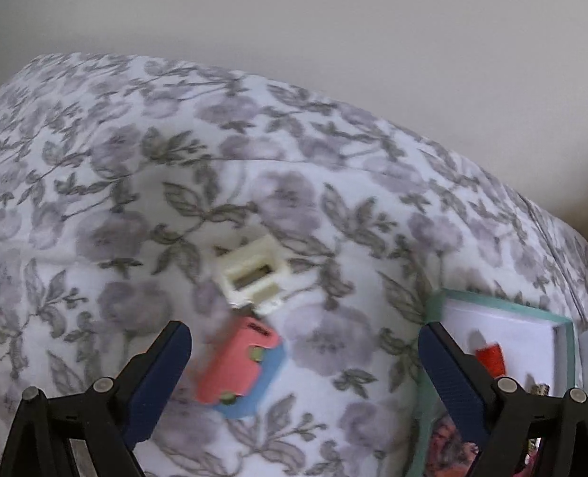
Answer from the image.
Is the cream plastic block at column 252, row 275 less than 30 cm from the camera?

yes

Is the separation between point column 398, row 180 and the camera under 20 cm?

no

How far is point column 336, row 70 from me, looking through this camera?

33 cm

